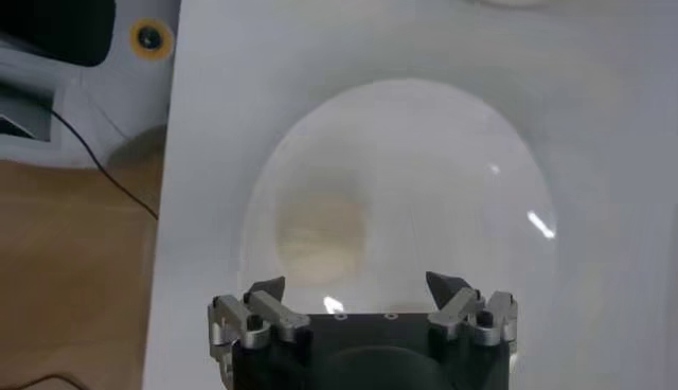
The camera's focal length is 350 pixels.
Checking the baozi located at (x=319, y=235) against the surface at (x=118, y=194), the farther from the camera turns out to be the surface at (x=118, y=194).
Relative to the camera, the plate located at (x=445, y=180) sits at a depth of 0.349 m.
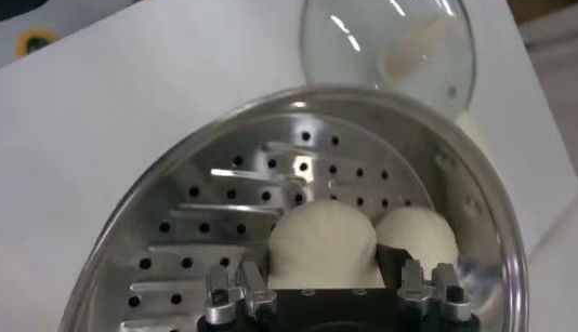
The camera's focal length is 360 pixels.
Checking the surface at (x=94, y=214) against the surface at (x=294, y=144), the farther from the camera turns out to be the surface at (x=94, y=214).
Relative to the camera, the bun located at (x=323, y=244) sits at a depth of 0.230 m.
